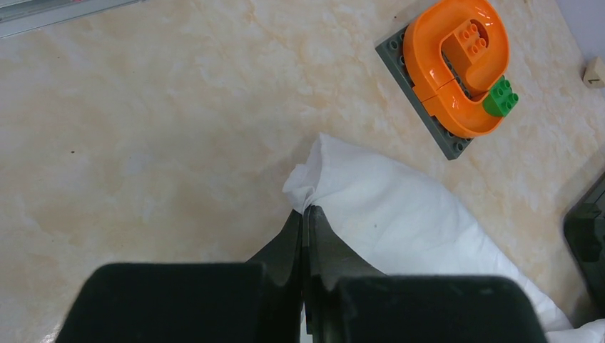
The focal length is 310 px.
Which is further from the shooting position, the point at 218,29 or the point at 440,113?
the point at 440,113

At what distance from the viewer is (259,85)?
226mm

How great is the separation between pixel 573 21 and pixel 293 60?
17.78 inches

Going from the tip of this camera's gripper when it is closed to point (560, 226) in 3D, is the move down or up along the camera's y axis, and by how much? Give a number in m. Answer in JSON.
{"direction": "down", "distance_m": 0.044}

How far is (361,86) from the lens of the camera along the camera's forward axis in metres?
0.265

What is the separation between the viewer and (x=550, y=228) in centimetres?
34.8

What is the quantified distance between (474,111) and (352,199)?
157 millimetres

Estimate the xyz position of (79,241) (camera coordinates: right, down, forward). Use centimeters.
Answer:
(-12.6, 3.8, 16.8)

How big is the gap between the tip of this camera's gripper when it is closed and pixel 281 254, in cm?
6.3

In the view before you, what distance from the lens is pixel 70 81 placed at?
0.583 feet

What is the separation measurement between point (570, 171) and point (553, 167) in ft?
0.115

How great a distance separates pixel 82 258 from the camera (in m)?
0.168

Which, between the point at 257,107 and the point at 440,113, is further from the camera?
the point at 440,113

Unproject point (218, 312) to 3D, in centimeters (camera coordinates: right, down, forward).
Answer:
(-0.9, 1.4, 3.1)

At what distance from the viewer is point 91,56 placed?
18.4 centimetres

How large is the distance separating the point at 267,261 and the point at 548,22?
0.530m

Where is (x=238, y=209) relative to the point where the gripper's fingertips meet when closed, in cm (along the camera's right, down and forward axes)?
(-4.6, 0.6, 5.7)

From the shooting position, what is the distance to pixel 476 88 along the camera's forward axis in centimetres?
29.7

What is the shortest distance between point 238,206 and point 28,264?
11.3cm

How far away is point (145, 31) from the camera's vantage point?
0.653 feet

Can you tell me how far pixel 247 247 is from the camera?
0.206m

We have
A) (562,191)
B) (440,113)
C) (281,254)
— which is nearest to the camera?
(281,254)

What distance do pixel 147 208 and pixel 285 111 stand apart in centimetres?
11.5

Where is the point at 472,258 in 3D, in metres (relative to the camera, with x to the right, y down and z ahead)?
(0.150, 0.079, 0.278)

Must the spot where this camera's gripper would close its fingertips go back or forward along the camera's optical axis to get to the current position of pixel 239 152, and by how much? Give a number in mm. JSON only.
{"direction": "forward", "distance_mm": 64}

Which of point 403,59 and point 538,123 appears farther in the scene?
point 538,123

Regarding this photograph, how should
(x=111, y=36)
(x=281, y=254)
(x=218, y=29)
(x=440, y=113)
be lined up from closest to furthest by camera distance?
1. (x=281, y=254)
2. (x=111, y=36)
3. (x=218, y=29)
4. (x=440, y=113)
